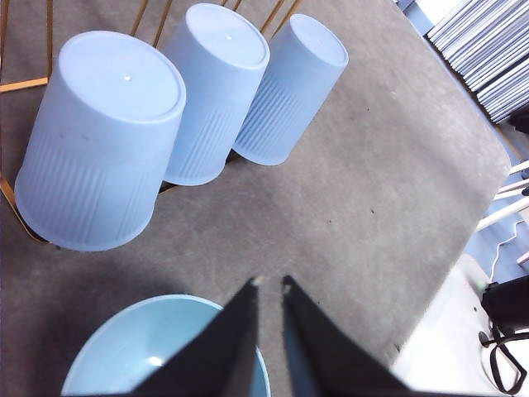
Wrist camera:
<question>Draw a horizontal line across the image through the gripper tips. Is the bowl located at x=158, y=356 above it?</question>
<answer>no</answer>
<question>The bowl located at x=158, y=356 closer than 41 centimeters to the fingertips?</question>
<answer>yes</answer>
